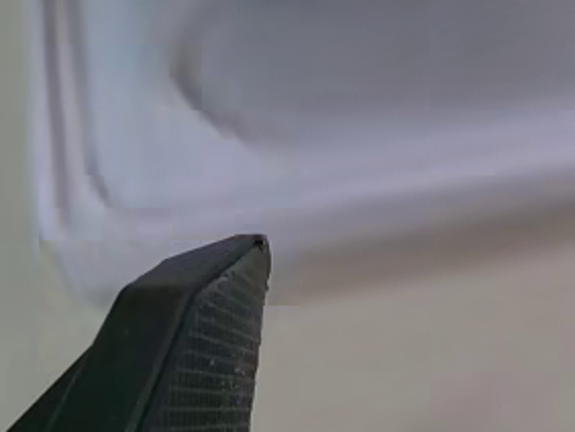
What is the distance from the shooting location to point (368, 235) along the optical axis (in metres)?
0.156

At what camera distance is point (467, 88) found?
0.567ft

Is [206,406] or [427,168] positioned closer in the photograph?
[206,406]

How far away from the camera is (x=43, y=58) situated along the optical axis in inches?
7.06

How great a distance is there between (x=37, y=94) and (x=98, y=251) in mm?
40

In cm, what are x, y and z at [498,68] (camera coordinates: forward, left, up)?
(17.5, -4.7, 3.3)

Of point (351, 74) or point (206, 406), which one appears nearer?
point (206, 406)

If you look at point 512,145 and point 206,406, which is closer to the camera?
point 206,406

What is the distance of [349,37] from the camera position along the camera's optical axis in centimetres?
18.0

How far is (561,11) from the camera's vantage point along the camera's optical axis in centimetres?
18.2

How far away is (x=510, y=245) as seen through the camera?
0.152 metres

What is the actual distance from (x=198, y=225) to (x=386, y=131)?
43mm

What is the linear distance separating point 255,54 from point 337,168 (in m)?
0.034

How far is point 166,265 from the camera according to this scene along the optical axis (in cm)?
8.8

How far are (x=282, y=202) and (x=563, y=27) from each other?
0.261 feet

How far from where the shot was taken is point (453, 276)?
149 millimetres

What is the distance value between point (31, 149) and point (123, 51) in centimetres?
2.9

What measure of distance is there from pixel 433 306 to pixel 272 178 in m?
0.042

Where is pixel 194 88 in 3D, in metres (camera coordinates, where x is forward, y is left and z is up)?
(0.175, 0.019, 0.027)

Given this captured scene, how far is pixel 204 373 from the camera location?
7.7 cm

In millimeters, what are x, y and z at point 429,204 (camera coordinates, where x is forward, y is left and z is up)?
(159, -28, 2)
